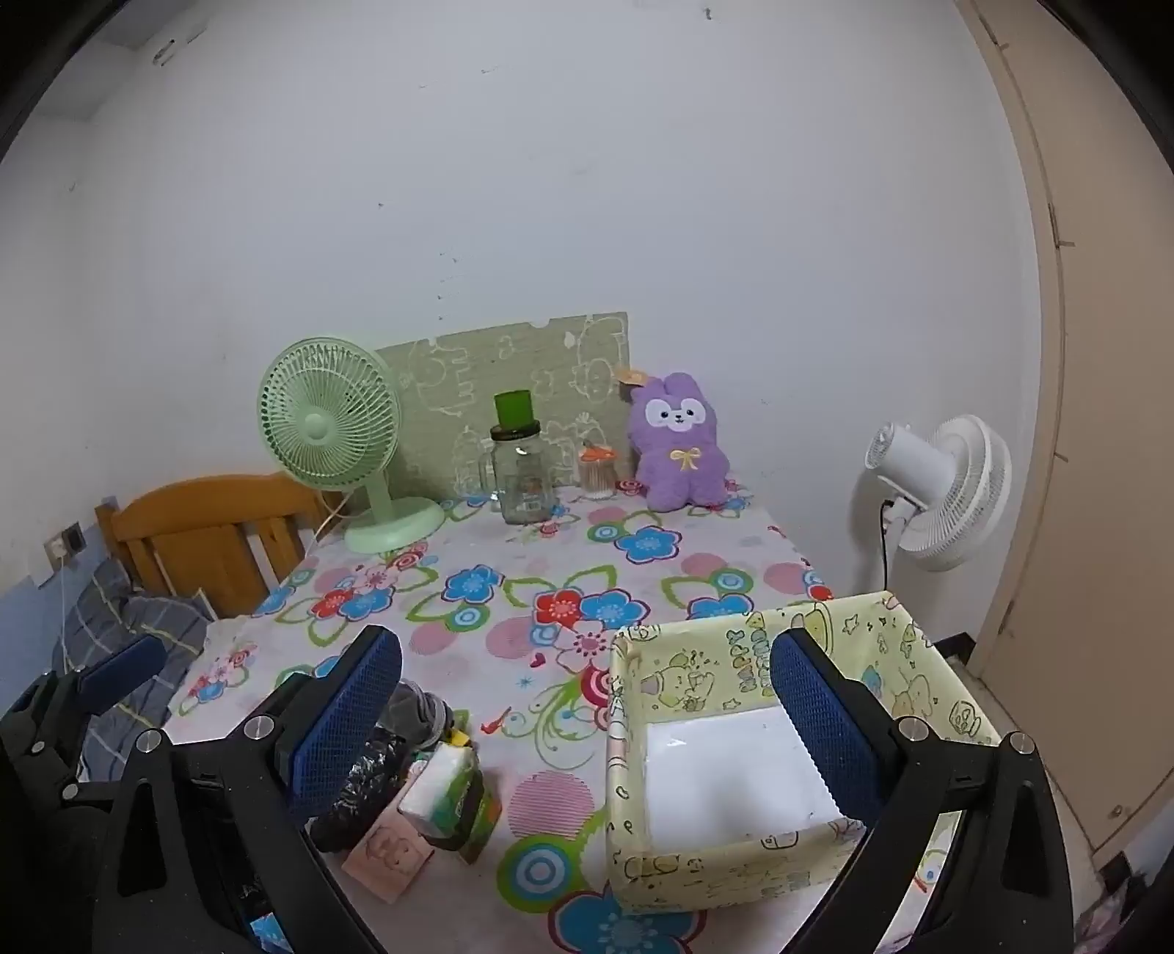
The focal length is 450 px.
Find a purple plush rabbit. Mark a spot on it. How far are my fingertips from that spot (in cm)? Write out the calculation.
Where the fingertips would meet: at (586, 627), depth: about 12.9 cm
Purple plush rabbit: at (682, 468), depth: about 63.1 cm
Ahead = object depth - fingertip depth = 63.1 - 12.9 = 50.2 cm
Right of the fingertips: about 14.0 cm
Down from the fingertips: about -8.5 cm
Distance = sqrt(ahead^2 + right^2 + down^2) = sqrt(50.2^2 + 14.0^2 + (-8.5)^2) = 52.8 cm
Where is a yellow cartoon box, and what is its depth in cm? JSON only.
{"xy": [674, 674], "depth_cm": 27.6}
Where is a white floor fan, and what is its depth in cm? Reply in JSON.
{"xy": [952, 481], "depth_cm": 57.5}
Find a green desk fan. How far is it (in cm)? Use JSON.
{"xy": [328, 402], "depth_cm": 49.9}
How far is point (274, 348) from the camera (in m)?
0.678
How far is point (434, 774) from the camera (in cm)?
20.9
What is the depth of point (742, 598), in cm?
43.9
